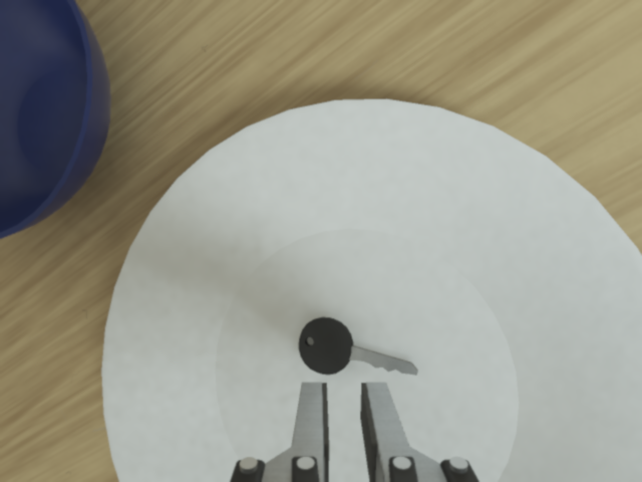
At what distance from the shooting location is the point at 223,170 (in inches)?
8.08

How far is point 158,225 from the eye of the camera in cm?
21.4

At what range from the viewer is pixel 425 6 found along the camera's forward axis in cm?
19.7

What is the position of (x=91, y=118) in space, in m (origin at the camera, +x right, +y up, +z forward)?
(-0.101, 0.054, 0.207)

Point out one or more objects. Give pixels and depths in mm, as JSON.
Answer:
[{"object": "key", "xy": [341, 349], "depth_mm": 199}, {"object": "bowl", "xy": [48, 107], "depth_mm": 265}, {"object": "plate", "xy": [407, 281], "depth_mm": 193}]

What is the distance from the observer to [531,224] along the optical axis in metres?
0.166

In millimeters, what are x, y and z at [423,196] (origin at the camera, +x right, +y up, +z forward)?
(41, 18, 185)

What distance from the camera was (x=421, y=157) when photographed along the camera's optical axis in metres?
0.179

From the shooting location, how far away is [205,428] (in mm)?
221

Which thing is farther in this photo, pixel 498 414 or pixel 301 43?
pixel 301 43

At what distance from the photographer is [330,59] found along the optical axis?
0.693 ft

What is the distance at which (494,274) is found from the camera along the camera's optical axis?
0.585 ft

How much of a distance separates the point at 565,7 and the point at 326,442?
0.588ft

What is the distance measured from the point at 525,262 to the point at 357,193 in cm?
7.0

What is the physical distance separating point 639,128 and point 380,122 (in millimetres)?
93

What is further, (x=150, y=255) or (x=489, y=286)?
(x=150, y=255)

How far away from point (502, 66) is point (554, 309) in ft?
0.317

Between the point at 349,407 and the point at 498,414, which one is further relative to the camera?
the point at 349,407
